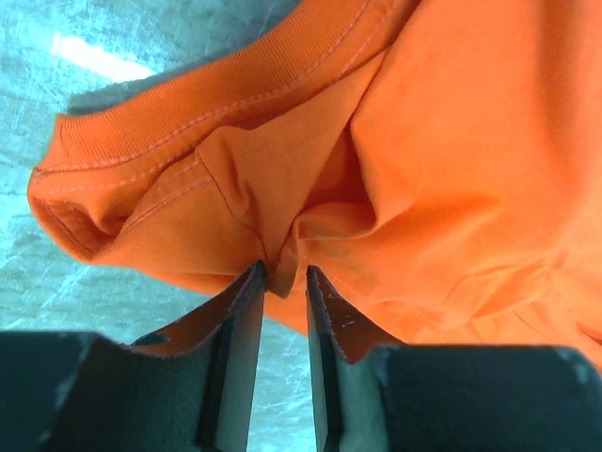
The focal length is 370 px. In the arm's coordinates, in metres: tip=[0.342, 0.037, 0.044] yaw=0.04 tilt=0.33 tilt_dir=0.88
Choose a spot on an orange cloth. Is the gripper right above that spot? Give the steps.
Orange cloth: pixel (406, 148)
Where the gripper would land: (281, 258)
Gap right in the image ≈ 0.055 m
Gap up in the image ≈ 0.040 m
Image right, in the arm's axes = (cos(yaw), sin(yaw)) = (cos(0.04), sin(0.04)) = (0.999, 0.040)
Image up, in the arm's axes = (-sin(yaw), cos(yaw)) = (-0.040, 0.999)
Move = gap right × image right + gap up × image up = 0.055 × (0.999, 0.040) + 0.040 × (-0.040, 0.999) = (0.053, 0.042) m
Goal = tip + move = (0.342, 0.037) + (0.053, 0.042) = (0.395, 0.079) m
Distance to move = √(0.053² + 0.042²) = 0.068 m
Lined up (within 0.02 m)? 0.068 ≥ 0.02, so no
